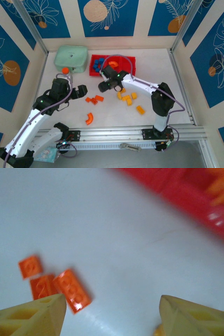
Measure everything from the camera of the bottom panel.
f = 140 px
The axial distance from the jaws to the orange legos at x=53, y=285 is 4 inches.
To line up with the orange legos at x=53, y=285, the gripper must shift left.
